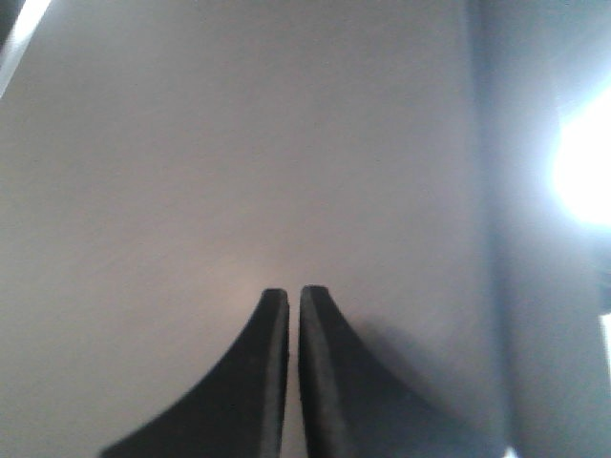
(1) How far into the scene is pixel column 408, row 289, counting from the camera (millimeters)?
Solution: The depth of pixel column 408, row 289 is 213 mm.
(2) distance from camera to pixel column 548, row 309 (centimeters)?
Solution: Measured from the camera, pixel column 548, row 309 is 19.7 cm away.
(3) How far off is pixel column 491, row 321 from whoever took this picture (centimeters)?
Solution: The distance from the camera to pixel column 491, row 321 is 20.3 cm.
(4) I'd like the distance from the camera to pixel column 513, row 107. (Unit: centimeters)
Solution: From the viewpoint of this photo, pixel column 513, row 107 is 22.5 cm away.
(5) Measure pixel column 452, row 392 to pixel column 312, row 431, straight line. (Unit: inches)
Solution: Pixel column 452, row 392 and pixel column 312, row 431 sit about 5.8 in from each other.
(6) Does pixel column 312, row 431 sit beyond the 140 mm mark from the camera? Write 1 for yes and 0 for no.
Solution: 0
